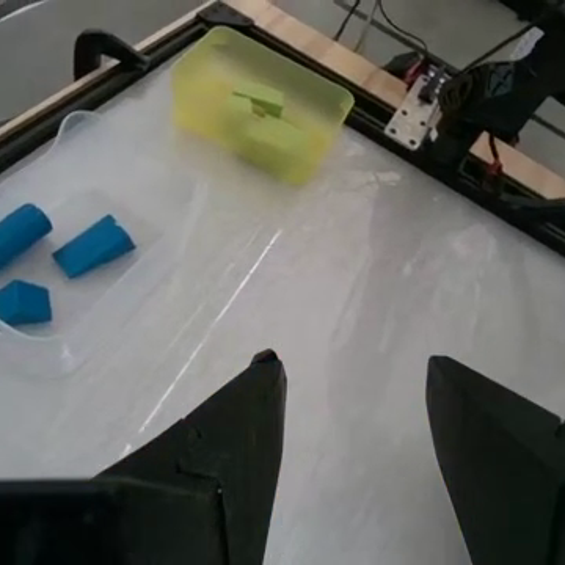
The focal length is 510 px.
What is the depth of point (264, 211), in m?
0.54
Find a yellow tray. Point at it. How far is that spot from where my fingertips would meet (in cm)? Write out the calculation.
Where the fingertips would meet: at (359, 375), depth: about 11.0 cm
Yellow tray: at (250, 99), depth: about 59.1 cm
Forward = object depth - fingertip depth = 59.1 - 11.0 = 48.1 cm
Right of the fingertips: about -8.2 cm
Down from the fingertips: about -23.8 cm
Total distance = sqrt(forward^2 + right^2 + down^2) = sqrt(48.1^2 + (-8.2)^2 + (-23.8)^2) = 54.3 cm
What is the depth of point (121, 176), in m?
0.51
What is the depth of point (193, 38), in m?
0.66
